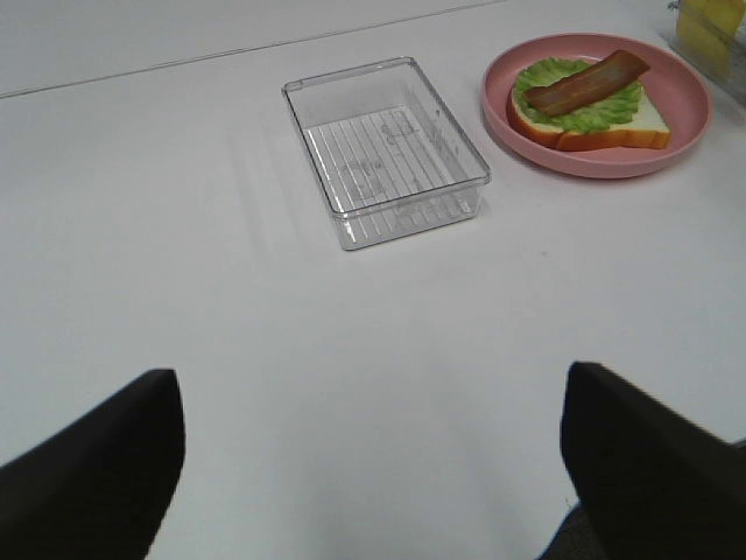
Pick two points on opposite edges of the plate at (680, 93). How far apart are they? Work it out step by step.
Physical size ≈ 20.3 cm
Edges: (483, 106), (711, 106)
Apparent size = 711 - 483 = 228 px
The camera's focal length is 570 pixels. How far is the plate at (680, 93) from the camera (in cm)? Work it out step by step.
Distance from the camera = focal length × physical size / apparent size = 570 × 20.3 / 228 = 50.8 cm
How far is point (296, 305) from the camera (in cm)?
43.9
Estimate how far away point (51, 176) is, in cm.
54.7
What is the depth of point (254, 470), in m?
0.357
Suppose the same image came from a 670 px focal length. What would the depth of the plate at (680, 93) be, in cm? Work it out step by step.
Distance from the camera = focal length × physical size / apparent size = 670 × 20.3 / 228 = 59.7 cm
